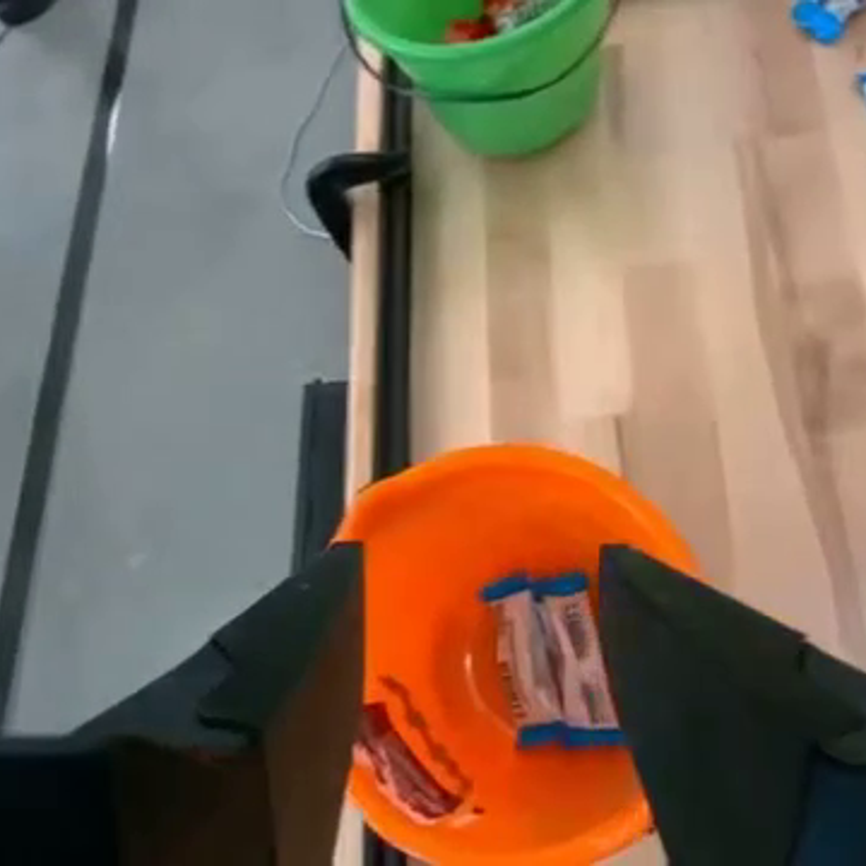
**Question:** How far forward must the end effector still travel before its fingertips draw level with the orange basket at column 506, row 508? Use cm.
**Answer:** 24.6 centimeters

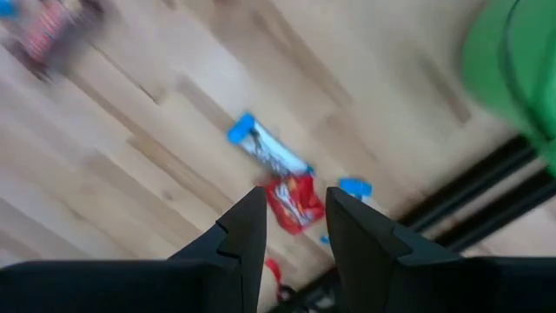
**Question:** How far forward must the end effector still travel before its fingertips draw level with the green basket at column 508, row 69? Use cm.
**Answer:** 7.7 centimeters

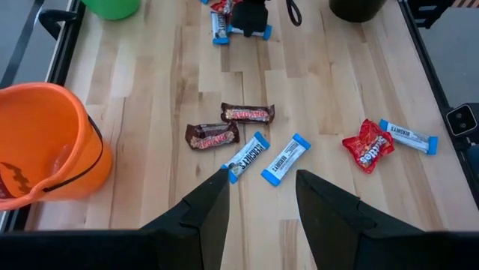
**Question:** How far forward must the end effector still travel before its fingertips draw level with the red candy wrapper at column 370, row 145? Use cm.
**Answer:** 27.5 centimeters

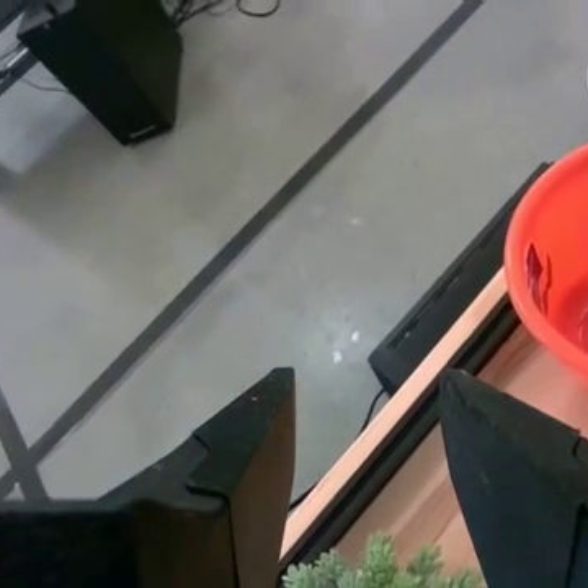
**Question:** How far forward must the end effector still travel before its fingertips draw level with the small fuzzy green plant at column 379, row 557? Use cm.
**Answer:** 13.0 centimeters

